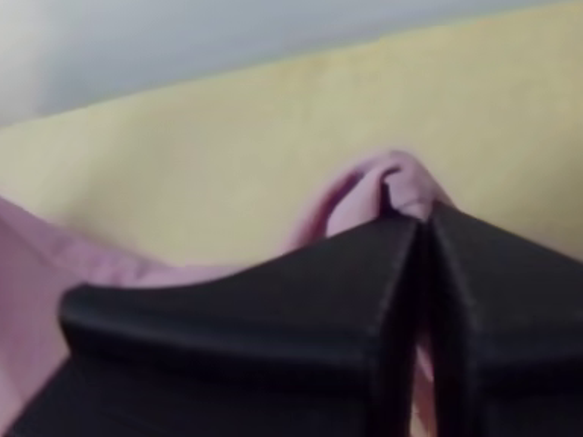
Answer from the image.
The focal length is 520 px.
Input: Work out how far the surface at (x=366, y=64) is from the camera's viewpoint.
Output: Roughly 29.6 cm.
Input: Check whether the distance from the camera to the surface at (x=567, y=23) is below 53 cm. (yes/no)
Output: Yes.
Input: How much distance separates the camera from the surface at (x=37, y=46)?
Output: Roughly 58.3 cm.
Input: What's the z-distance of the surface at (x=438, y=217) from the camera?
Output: Roughly 9.0 cm.
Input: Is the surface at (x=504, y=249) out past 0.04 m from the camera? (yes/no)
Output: Yes.
